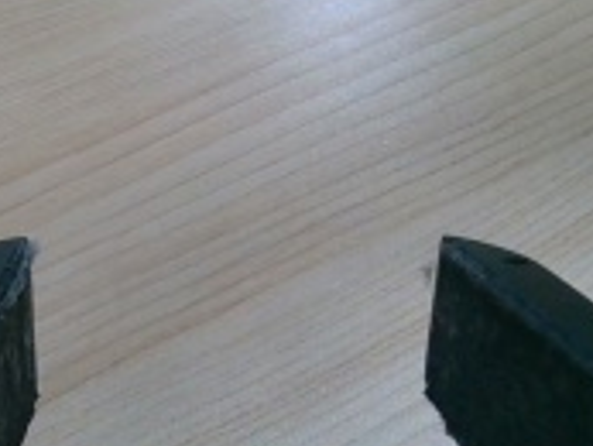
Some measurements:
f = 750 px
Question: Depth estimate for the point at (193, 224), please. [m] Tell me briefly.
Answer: Approximately 0.202 m.

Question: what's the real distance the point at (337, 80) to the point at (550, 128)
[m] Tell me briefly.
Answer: The distance is about 0.061 m.

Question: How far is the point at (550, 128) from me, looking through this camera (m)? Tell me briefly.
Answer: Its depth is about 0.223 m.

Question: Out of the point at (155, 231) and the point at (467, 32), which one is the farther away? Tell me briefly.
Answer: It would be the point at (467, 32).

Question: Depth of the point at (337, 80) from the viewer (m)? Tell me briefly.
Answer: I'd estimate 0.238 m.

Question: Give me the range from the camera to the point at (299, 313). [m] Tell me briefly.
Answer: 0.184 m from the camera.

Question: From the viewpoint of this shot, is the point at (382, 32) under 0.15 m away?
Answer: Nope

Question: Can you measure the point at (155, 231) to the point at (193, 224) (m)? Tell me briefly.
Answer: roughly 0.010 m

